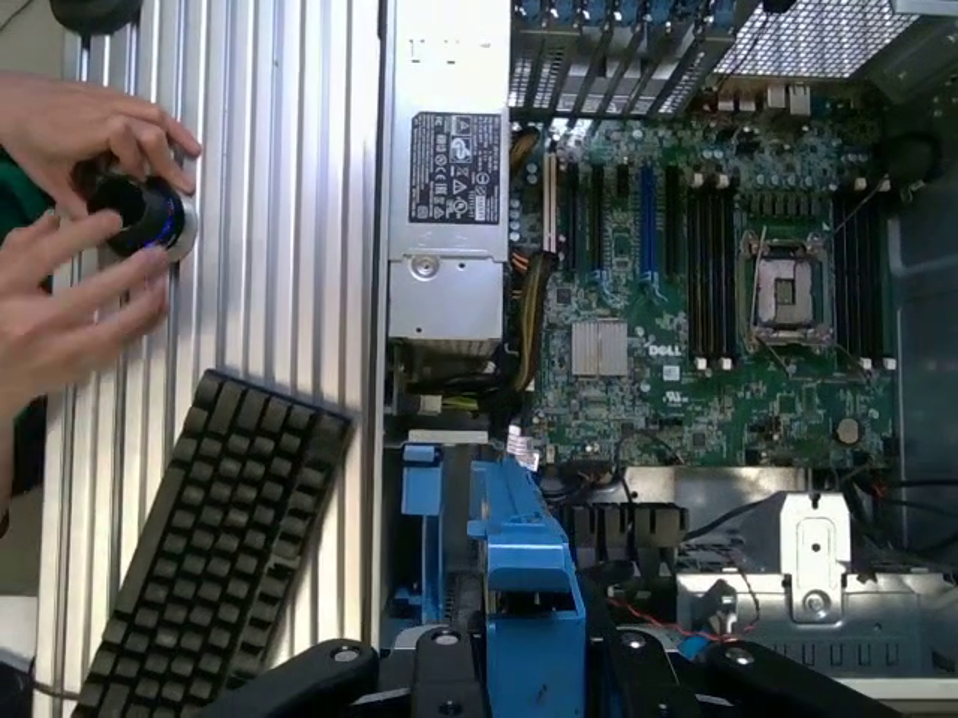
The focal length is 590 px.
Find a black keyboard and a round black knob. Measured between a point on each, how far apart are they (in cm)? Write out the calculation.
Black keyboard: at (210, 539), depth ≈ 44.0 cm
Round black knob: at (144, 217), depth ≈ 43.9 cm
Offset across the image ≈ 24.7 cm
Depth offset = 44.0 − 43.9 = 0.1 cm
Straight-line distance = √(offset across the image² + depth offset²) = √(24.7² + 0.1²) = 24.7 cm
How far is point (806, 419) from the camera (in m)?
0.477
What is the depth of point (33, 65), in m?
0.517
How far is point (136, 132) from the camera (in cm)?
44.7
